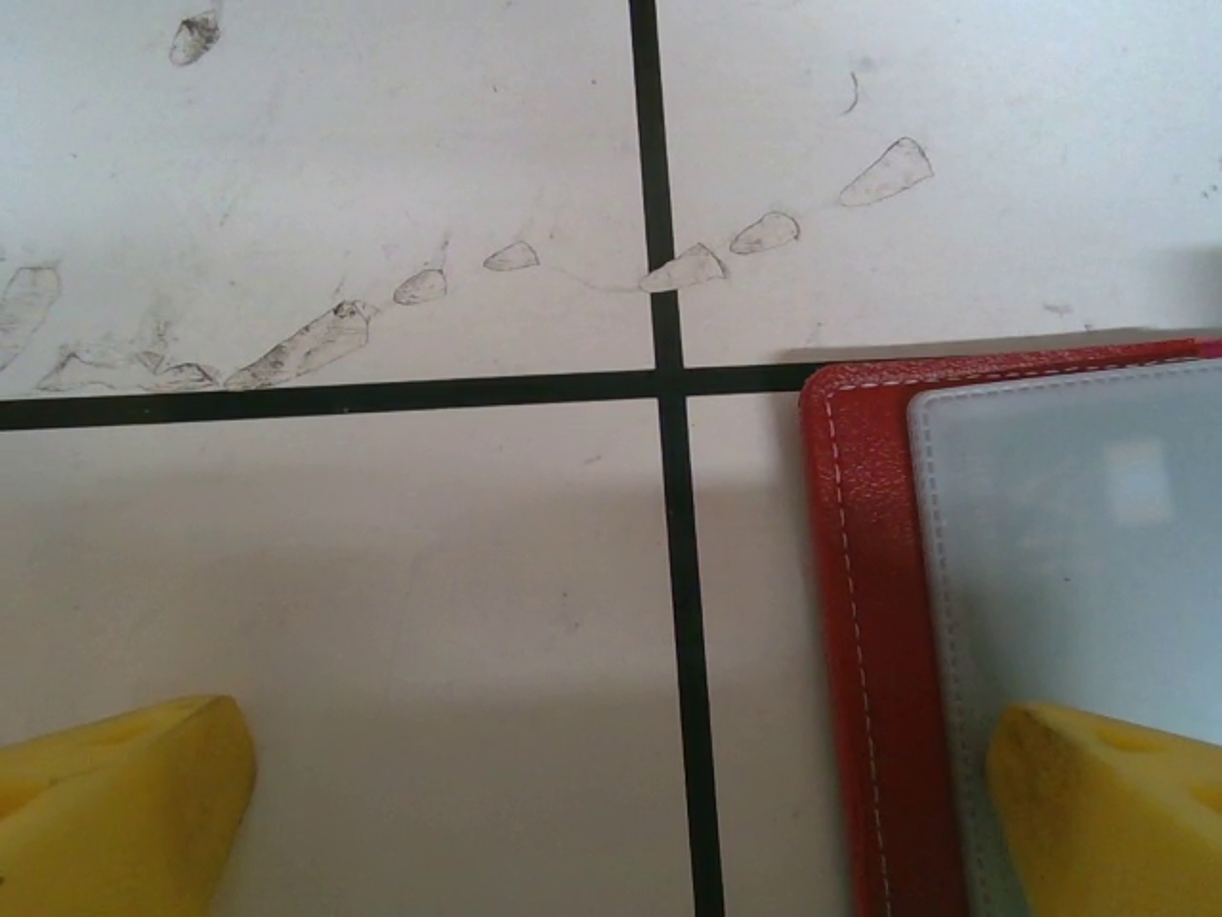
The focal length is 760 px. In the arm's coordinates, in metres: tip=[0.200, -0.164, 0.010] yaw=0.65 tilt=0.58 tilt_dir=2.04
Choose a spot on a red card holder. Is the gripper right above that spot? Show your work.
Red card holder: at (898, 797)
Where the gripper would land: (613, 727)
Offset right in the image ≈ 0.038 m
Offset up in the image ≈ -0.008 m
Image right, in the arm's axes = (cos(yaw), sin(yaw)) = (cos(0.65), sin(0.65)) = (0.796, 0.605)
Image up, in the arm's axes = (-sin(yaw), cos(yaw)) = (-0.605, 0.796)
Move = offset right × image right + offset up × image up = 0.038 × (0.796, 0.605) + (-0.008) × (-0.605, 0.796) = (0.035, 0.017) m
New position = tip + move = (0.200, -0.164) + (0.035, 0.017) = (0.235, -0.147) m
Length of the move = √(0.035² + 0.017²) = 0.039 m
Lined up (within 0.02 m)? 0.039 ≥ 0.02, so no
